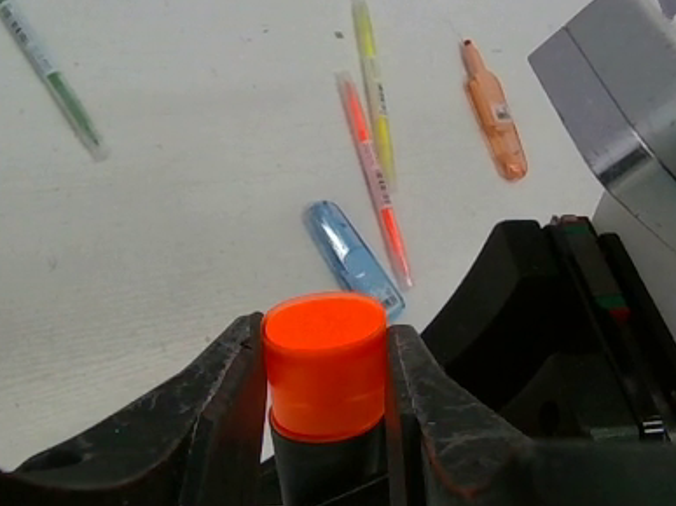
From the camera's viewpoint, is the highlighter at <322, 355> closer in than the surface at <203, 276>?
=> yes
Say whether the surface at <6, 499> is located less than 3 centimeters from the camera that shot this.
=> no
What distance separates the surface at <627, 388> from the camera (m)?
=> 0.135 meters
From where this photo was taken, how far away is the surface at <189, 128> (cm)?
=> 41.2 centimeters
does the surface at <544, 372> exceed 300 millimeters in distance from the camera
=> no
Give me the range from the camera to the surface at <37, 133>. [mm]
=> 372 millimeters
